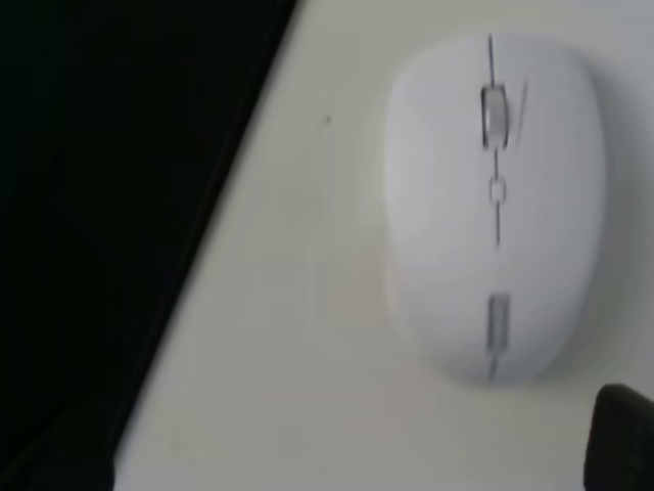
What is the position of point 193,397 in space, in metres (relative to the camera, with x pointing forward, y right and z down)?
(0.230, -0.049, 0.055)

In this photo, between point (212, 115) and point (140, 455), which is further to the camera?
point (140, 455)

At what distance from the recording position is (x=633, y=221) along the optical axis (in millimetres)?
203

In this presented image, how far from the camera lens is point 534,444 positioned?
0.23m

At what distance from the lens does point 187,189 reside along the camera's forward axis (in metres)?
0.21

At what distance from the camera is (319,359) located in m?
0.22

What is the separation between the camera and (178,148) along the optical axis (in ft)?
0.67

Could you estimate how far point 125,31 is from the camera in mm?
194

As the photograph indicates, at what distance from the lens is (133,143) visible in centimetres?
20.3

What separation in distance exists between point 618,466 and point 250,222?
0.14m

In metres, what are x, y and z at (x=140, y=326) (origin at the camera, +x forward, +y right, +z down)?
(0.222, -0.066, 0.028)

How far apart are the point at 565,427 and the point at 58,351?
0.19 metres

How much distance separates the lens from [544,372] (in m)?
0.22

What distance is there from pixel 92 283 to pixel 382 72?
0.12m

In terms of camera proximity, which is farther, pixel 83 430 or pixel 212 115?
pixel 212 115

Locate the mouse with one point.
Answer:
(496, 205)

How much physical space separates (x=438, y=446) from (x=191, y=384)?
0.310ft
